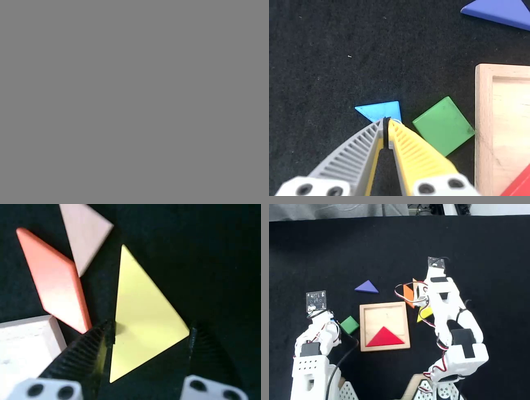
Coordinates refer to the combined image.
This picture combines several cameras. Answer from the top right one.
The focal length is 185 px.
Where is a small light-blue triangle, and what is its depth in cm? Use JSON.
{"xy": [381, 111], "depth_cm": 14.1}
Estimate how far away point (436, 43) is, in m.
0.157
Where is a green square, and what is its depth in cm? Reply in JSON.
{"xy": [444, 126], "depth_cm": 14.0}
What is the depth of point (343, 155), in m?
0.091
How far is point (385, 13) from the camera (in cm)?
16.0
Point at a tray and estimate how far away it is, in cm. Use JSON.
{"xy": [483, 123], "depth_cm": 14.5}
